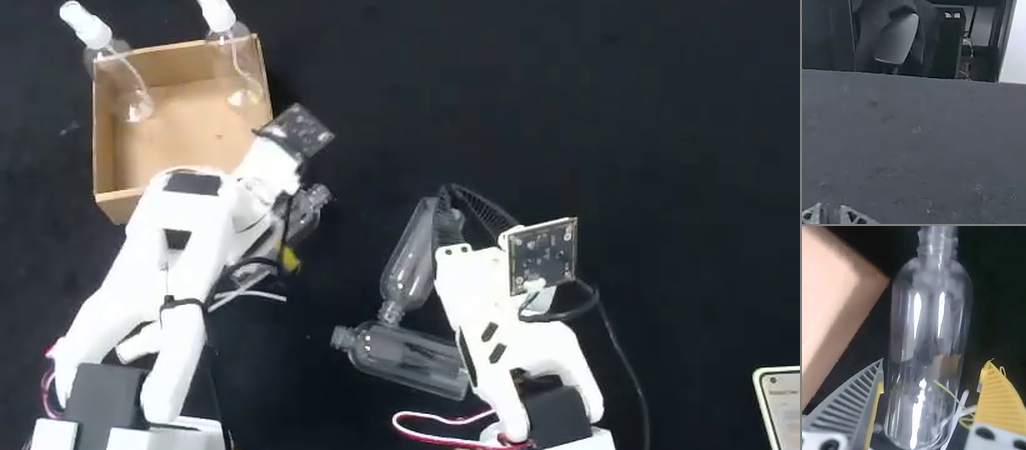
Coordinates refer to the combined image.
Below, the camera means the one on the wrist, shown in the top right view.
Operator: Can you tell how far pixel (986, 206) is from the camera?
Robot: Pixel (986, 206) sits about 11.6in away.
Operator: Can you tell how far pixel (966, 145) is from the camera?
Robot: Pixel (966, 145) sits about 13.8in away.
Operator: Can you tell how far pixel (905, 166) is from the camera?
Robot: Pixel (905, 166) sits about 12.8in away.
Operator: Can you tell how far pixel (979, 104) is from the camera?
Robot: Pixel (979, 104) sits about 15.9in away.
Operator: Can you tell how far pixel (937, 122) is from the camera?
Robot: Pixel (937, 122) sits about 14.8in away.
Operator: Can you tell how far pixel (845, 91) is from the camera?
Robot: Pixel (845, 91) sits about 16.3in away.
